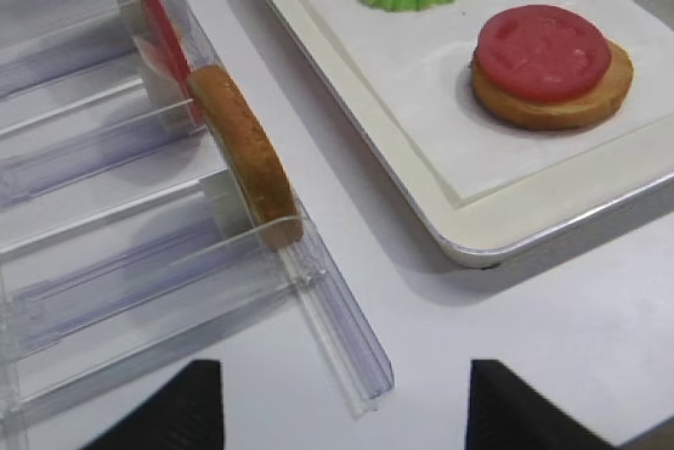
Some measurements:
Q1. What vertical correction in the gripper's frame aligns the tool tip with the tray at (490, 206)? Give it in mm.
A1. down 25 millimeters

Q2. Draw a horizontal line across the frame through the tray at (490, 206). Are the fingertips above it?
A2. no

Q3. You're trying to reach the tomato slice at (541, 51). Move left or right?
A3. right

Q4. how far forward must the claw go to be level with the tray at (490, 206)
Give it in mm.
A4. 229 millimeters

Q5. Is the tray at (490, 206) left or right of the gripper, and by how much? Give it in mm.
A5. right 86 millimeters

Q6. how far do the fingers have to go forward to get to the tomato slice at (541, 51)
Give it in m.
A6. 0.297 meters

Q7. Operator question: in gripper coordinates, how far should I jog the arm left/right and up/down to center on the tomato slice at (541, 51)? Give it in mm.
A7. right 126 millimeters / up 57 millimeters

